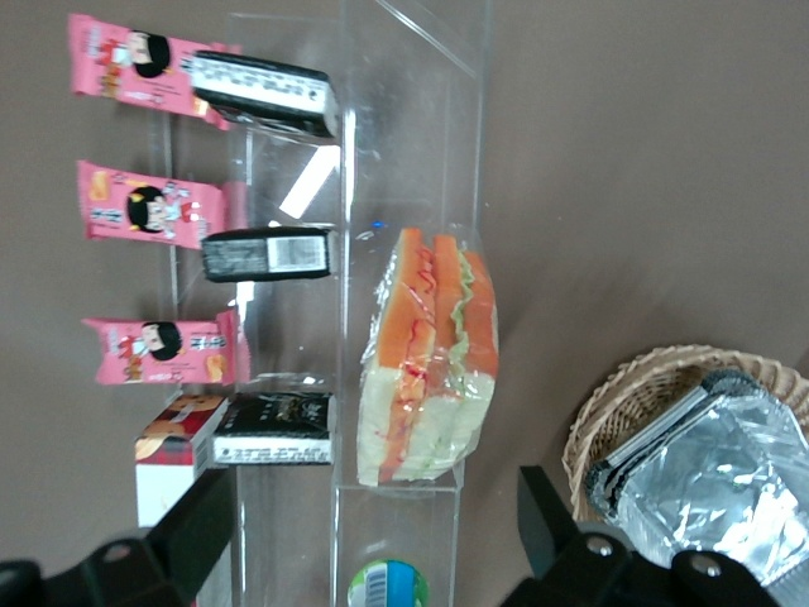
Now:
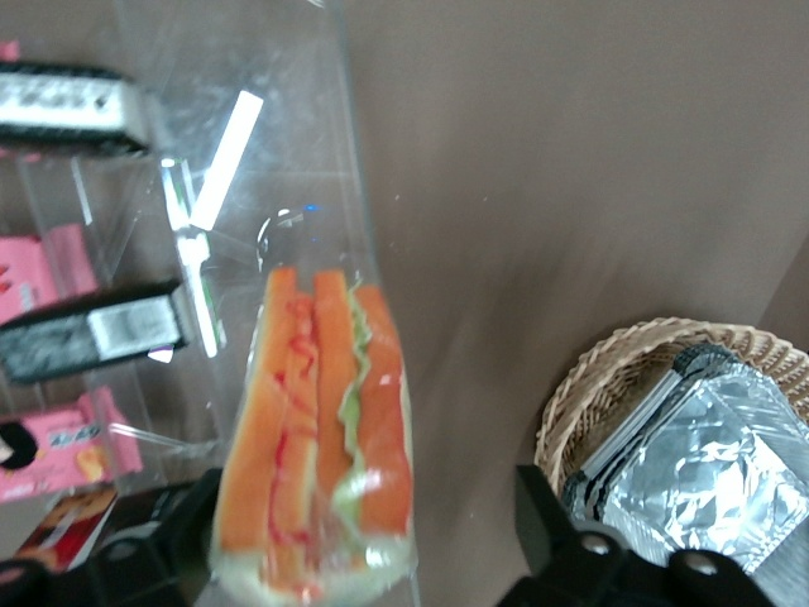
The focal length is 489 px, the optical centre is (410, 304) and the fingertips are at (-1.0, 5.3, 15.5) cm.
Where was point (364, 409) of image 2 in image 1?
[468, 317]
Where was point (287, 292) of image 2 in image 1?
[415, 243]
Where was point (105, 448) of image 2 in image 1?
[227, 358]
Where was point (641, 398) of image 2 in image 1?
[668, 408]
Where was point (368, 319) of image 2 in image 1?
[472, 269]
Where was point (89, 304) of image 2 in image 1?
[268, 232]
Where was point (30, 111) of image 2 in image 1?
[268, 93]
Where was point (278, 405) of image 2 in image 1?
[413, 302]
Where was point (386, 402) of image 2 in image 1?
[482, 316]
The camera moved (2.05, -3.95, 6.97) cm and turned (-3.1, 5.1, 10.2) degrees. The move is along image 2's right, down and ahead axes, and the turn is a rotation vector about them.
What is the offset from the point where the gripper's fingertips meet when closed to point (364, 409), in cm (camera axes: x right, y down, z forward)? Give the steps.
Match in image 1: (468, 317)
Lens distortion: small
Corrected for the turn = (468, 317) rotated by (3.1, -5.1, -10.2) degrees = (423, 284)
Disparity in y = 284 - 409 = -125 px
Pixels from centre = 284 - 304 = -20 px
Depth = (focal length · move down - pixels from centre · move ahead) / disparity = (489 · (-3.95) - (-20) · 6.97) / (-125) = (-1931.55 - (-139.4)) / (-125) = -1792.15 / (-125) = 14.3 cm
Right of the camera = (x - centre x) · depth / focal length = (364 - 410) · 14.3 / 489 = -1.3 cm
Down from the camera = (y - centre y) · depth / focal length = (409 - 304) · 14.3 / 489 = 3.1 cm
Offset = (right, down, depth) - fingertips = (-1.3, 3.1, 14.3) - (-1.0, 5.3, 15.5) = (-0.3, -2.2, -1.2) cm
Between the fingers? no
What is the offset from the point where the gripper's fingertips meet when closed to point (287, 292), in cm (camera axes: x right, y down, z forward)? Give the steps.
Match in image 1: (415, 243)
Lens distortion: small
Corrected for the turn = (415, 243) rotated by (3.1, -5.1, -10.2) degrees = (358, 220)
Disparity in y = 220 - 292 = -72 px
Pixels from centre = 220 - 304 = -84 px
Depth = (focal length · move down - pixels from centre · move ahead) / disparity = (489 · (-3.95) - (-84) · 6.97) / (-72) = (-1931.55 - (-585.48)) / (-72) = -1346.07 / (-72) = 18.7 cm
Right of the camera = (x - centre x) · depth / focal length = (287 - 410) · 18.7 / 489 = -4.7 cm
Down from the camera = (y - centre y) · depth / focal length = (292 - 304) · 18.7 / 489 = -0.5 cm
Offset = (right, down, depth) - fingertips = (-4.7, -0.5, 18.7) - (-1.0, 5.3, 15.5) = (-3.7, -5.8, 3.2) cm
Between the fingers? no
